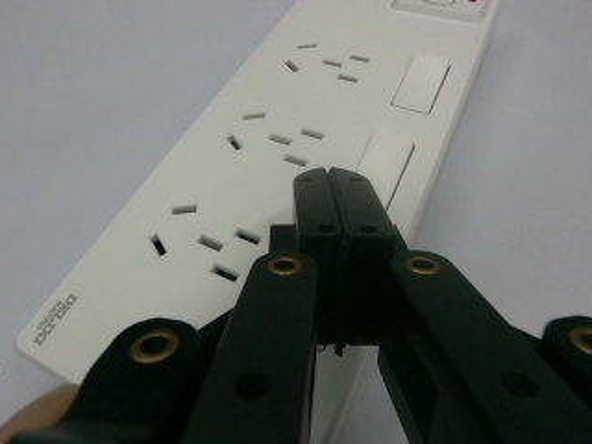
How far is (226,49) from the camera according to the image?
214 millimetres

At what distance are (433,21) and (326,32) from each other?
0.04 m

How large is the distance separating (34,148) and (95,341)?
124 mm

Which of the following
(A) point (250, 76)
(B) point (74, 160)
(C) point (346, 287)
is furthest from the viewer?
(B) point (74, 160)

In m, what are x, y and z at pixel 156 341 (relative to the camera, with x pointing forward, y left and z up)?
(0.062, 0.022, -0.019)

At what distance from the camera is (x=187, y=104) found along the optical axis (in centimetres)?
19.1

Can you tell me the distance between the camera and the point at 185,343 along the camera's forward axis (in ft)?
0.20

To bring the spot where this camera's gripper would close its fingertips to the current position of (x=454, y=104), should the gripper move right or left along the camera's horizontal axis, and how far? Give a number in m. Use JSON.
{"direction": "right", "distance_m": 0.044}

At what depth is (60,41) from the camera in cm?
23.4

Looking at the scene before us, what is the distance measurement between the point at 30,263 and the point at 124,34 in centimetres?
15.0

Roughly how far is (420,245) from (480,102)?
0.08 meters

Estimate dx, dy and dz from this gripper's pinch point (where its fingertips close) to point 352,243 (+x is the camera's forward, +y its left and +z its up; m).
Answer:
(-0.032, 0.000, 0.002)

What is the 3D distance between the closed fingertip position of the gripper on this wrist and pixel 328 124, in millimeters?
47

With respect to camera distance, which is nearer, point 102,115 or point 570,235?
point 570,235

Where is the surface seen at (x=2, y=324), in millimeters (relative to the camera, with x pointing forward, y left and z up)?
(136, 100, -35)

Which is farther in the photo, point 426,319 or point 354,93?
point 354,93

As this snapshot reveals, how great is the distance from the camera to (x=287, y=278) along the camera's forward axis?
73 mm

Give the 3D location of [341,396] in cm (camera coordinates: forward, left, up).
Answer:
(8.4, -1.0, -3.7)

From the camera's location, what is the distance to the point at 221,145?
13.7 centimetres

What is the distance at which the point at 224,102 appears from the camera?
0.15 metres

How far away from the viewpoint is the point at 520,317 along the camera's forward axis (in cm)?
12.2

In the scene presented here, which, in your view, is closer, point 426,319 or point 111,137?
point 426,319

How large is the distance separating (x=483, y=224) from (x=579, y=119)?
71 millimetres

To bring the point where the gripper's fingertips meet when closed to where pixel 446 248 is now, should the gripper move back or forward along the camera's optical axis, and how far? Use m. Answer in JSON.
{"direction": "forward", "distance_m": 0.024}

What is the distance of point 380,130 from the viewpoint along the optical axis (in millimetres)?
134

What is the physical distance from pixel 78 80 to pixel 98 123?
4.1 cm

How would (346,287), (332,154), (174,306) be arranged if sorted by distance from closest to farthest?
1. (346,287)
2. (174,306)
3. (332,154)
